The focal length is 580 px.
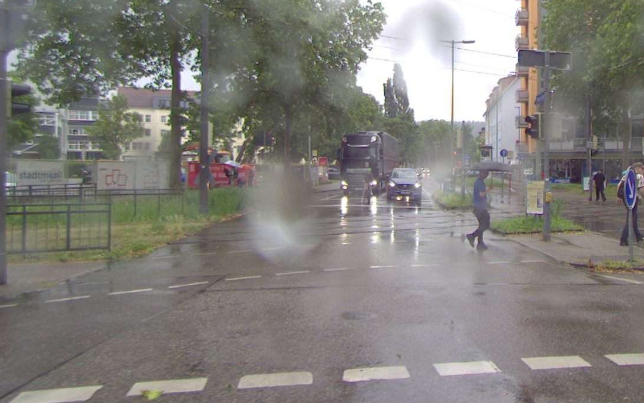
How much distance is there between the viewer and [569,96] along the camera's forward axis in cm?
4147

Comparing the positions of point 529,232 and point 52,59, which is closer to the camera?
point 529,232

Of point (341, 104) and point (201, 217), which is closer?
point (201, 217)

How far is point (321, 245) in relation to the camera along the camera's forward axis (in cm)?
1161

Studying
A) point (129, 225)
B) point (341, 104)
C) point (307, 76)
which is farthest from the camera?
point (341, 104)

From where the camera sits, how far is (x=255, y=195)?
28.1m

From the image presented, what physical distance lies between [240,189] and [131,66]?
363 inches

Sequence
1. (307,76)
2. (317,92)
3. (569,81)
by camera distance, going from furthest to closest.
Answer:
1. (569,81)
2. (317,92)
3. (307,76)

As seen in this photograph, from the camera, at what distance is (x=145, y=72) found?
2881 centimetres

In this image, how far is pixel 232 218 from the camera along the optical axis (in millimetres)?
22054

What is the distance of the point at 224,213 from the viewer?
20379mm

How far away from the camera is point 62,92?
2514 cm

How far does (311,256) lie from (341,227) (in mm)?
5825

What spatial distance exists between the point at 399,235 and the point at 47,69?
17713mm

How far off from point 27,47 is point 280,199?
13.4 meters

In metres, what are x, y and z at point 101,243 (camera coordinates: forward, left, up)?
(12.14, 4.20, -0.76)

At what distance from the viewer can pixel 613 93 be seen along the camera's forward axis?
3795cm

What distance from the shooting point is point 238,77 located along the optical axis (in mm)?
33679

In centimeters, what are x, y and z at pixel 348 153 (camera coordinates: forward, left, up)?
(3716, -173, 295)

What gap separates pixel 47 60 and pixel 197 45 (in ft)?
21.8

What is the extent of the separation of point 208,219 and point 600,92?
110 feet

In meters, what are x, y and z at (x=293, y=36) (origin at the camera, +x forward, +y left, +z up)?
(25.16, 1.19, 6.85)

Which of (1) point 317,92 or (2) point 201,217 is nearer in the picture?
(2) point 201,217
